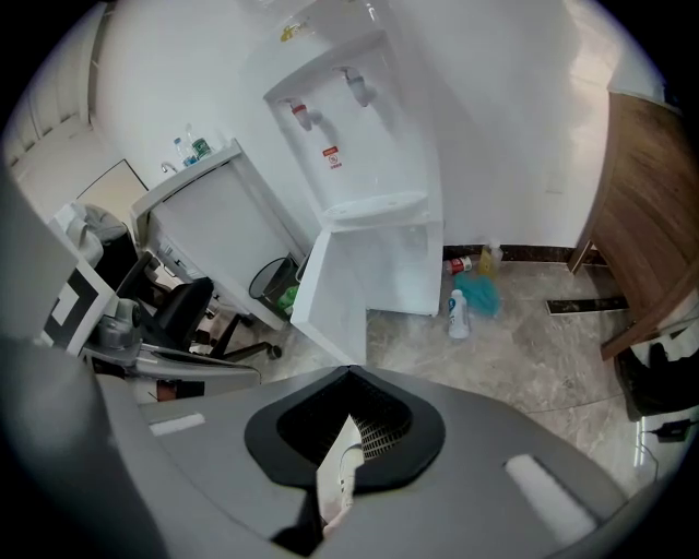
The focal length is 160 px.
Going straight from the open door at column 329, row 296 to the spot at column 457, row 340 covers 45 cm.
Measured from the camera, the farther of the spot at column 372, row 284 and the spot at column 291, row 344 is the spot at column 291, row 344.
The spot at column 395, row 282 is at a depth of 51 cm.
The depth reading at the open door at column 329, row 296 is 34 cm.
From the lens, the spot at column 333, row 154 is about 28 cm away.
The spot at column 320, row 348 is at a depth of 65 cm.
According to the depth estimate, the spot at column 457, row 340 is 47 cm from the camera.
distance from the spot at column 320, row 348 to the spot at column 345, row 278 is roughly 36 cm
